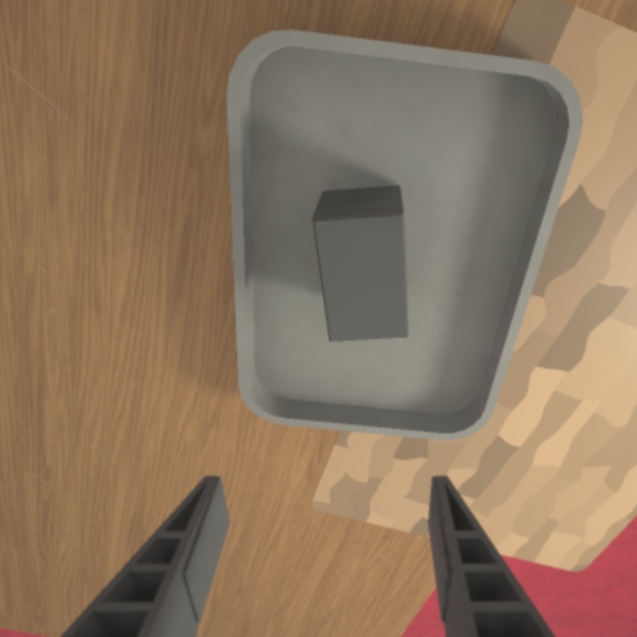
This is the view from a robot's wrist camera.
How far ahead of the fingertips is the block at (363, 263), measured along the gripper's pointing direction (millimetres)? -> about 141 mm
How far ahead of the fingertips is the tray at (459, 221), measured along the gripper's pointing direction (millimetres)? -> about 194 mm
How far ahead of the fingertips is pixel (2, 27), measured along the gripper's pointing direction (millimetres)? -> about 199 mm
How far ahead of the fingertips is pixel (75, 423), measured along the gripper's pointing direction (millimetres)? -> about 210 mm
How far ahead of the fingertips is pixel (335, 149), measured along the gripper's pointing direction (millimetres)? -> about 194 mm
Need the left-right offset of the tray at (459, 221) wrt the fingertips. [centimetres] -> right 6.4 cm
